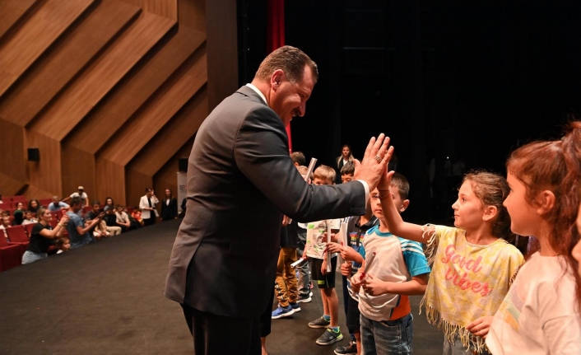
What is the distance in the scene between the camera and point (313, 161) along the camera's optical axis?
1655 millimetres

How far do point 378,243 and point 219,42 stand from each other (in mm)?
6277

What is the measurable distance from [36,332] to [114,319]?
52 centimetres

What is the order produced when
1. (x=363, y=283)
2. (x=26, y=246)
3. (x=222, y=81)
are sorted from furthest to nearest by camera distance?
1. (x=222, y=81)
2. (x=26, y=246)
3. (x=363, y=283)

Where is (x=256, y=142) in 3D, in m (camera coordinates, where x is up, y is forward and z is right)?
(0.09, 1.24, -0.09)

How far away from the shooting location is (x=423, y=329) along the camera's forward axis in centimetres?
324

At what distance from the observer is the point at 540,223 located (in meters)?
0.92

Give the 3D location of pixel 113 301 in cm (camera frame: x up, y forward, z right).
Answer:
(-105, 402, -151)

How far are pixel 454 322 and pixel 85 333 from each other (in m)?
2.69

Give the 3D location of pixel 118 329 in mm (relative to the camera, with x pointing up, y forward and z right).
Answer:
(-1076, 3330, -1213)

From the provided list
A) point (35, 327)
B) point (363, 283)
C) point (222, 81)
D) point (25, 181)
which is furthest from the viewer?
point (25, 181)

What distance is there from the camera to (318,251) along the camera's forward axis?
3129 millimetres

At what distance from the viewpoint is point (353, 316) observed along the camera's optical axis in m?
2.55

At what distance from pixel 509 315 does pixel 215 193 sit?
0.78m

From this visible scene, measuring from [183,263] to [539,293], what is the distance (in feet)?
2.93

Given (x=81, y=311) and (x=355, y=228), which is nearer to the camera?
(x=355, y=228)

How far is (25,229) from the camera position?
6238 millimetres

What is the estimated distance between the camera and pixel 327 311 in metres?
3.36

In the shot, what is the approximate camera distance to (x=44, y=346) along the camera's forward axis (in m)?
3.04

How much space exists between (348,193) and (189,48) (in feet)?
36.8

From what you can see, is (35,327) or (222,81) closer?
(35,327)

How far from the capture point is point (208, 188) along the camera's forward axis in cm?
132

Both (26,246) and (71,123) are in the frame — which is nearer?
(26,246)
